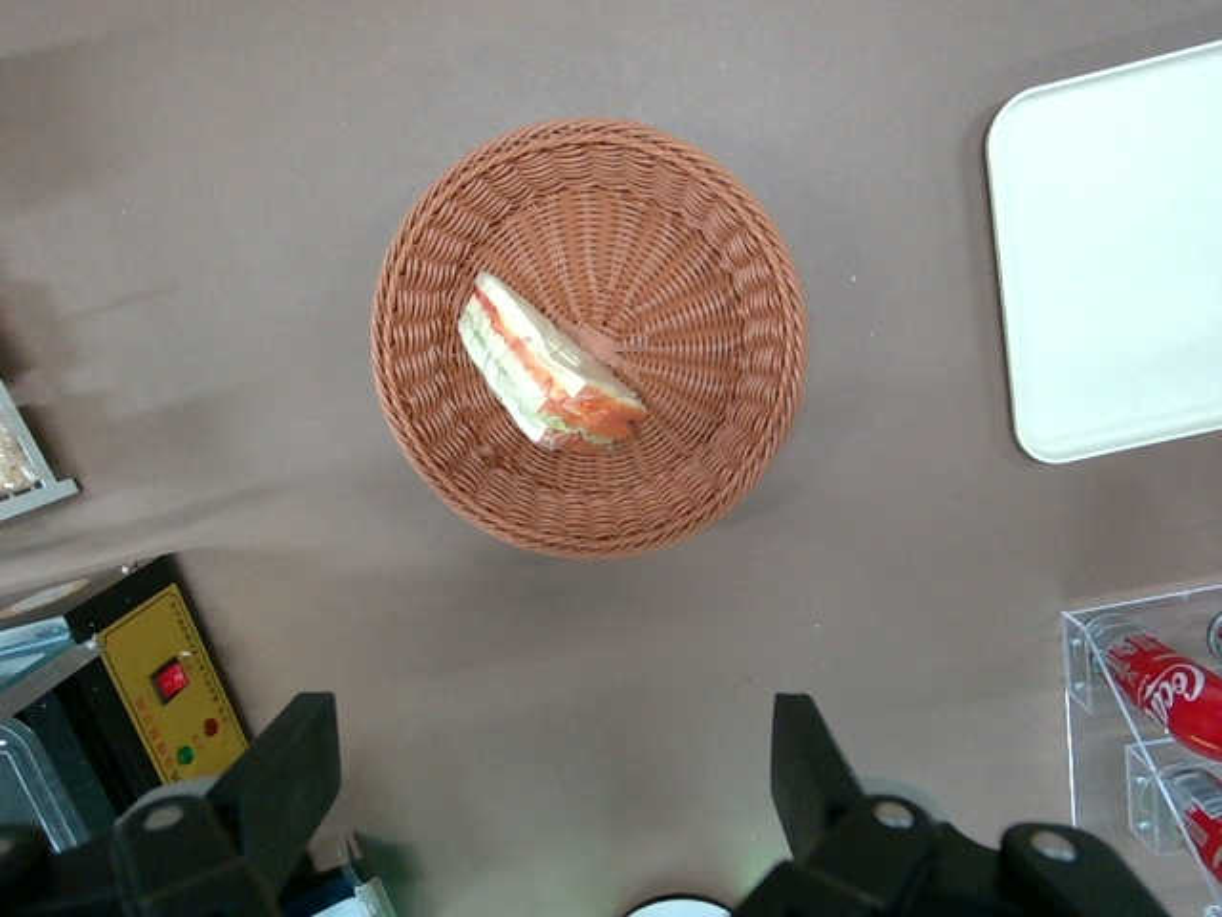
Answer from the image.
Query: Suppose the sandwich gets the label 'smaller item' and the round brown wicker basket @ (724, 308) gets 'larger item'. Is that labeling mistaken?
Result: No.
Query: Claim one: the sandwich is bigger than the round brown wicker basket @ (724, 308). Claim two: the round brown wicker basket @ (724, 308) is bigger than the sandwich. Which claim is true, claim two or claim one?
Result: Claim two.
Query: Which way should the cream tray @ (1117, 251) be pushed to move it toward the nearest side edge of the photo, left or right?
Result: Right.
